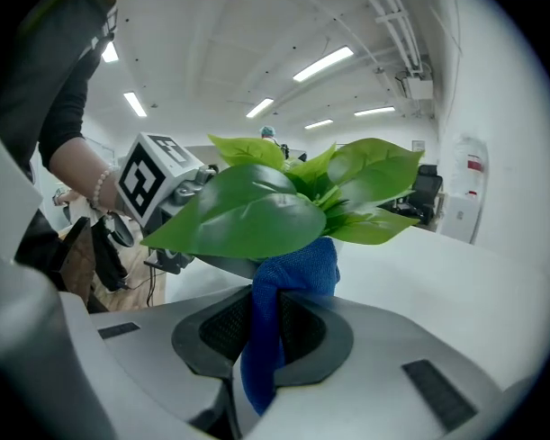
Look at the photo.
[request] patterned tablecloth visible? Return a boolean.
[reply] false
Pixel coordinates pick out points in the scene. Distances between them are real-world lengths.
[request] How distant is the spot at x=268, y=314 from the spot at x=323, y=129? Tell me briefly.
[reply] It comes to 6.35 m.
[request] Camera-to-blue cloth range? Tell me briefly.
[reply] The blue cloth sits about 0.10 m away.
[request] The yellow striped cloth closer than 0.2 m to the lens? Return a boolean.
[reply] I can't tell, because I don't see any yellow striped cloth.
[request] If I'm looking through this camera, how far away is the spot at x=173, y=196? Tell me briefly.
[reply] 0.13 m.
